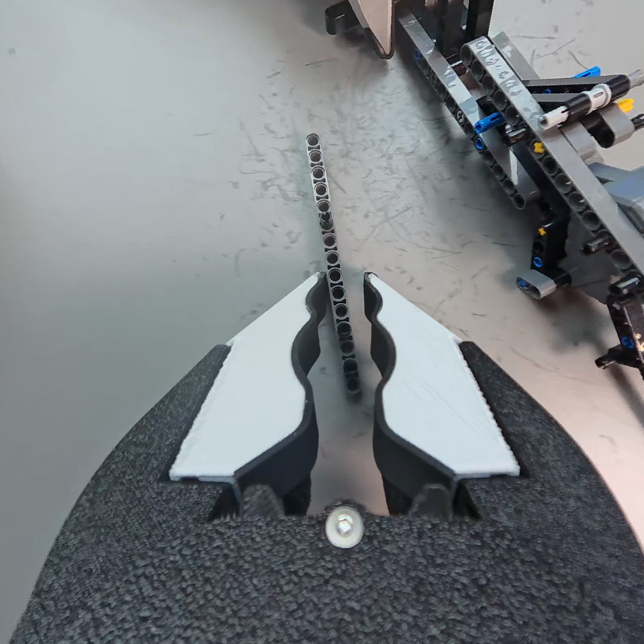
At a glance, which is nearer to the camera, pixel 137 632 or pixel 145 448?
pixel 137 632

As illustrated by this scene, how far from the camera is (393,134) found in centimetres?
15.8

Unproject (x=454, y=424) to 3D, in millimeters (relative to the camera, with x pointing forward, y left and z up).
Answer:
(71, -29, -22)

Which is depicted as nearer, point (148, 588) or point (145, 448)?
point (148, 588)

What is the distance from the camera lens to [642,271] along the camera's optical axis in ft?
0.325

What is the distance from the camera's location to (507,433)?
68 mm

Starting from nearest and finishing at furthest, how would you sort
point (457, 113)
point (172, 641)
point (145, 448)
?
point (172, 641), point (145, 448), point (457, 113)

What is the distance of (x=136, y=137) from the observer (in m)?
0.163

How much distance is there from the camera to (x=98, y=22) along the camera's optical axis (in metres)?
0.168

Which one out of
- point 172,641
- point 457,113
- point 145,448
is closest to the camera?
point 172,641

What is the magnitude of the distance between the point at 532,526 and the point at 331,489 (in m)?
0.105

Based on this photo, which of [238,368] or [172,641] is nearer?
[172,641]

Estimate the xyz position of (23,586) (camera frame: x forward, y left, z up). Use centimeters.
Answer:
(15.0, 11.8, -10.5)

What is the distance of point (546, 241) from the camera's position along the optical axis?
0.129 m

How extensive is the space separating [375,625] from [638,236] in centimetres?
13.0

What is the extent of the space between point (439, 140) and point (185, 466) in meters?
0.170

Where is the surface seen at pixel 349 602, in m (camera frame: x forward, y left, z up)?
(0.045, -0.004, -0.036)

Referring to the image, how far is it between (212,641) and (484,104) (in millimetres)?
181

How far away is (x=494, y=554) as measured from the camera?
48 millimetres

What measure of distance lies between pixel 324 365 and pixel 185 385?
0.247 feet

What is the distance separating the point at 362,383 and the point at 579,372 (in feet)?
0.329

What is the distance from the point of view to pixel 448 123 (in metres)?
0.158

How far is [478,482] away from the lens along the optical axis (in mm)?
61
